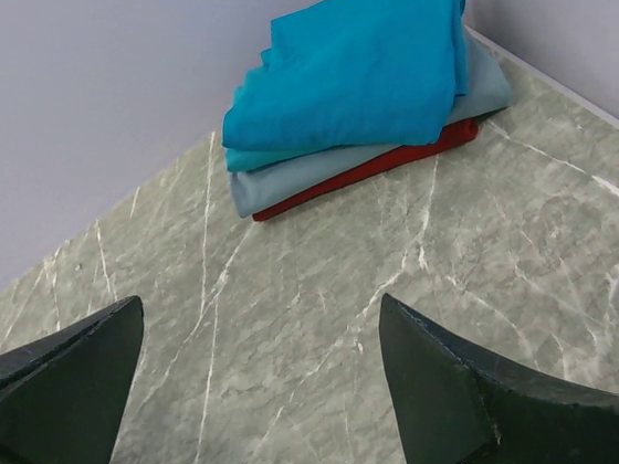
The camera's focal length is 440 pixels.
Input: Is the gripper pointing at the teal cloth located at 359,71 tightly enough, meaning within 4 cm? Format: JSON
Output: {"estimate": false}
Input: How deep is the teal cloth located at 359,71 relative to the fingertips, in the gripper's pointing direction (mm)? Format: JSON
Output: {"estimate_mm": 283}
